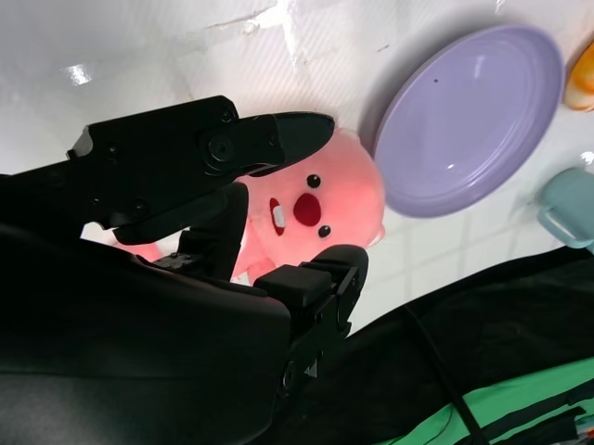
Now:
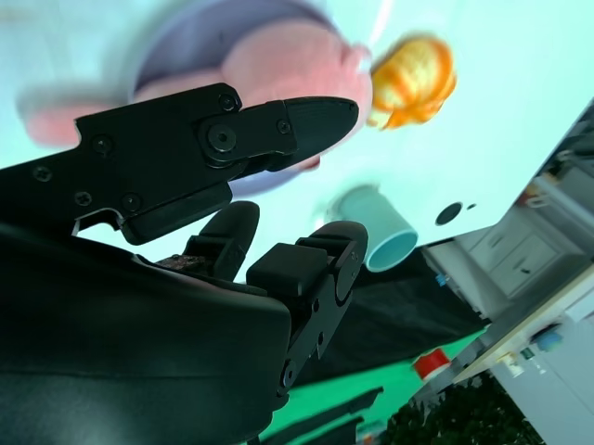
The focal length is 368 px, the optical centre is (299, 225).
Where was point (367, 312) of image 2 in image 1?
[572, 293]
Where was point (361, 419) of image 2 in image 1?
[581, 410]
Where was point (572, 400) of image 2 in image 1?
out of view
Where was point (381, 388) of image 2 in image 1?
out of view
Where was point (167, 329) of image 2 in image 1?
on the gripper
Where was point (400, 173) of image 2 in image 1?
out of view
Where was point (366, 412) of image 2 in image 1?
[586, 402]
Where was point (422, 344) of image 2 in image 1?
out of view
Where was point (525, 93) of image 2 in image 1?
out of view
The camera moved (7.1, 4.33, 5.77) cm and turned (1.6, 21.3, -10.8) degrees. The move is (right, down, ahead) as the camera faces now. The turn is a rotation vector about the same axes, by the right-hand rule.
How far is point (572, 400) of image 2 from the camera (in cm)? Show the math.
Match in image 1: out of view, so can't triangulate
Estimated depth: about 197.5 cm
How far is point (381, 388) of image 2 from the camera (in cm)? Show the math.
Match in image 1: out of view, so can't triangulate
Estimated depth: about 103.5 cm
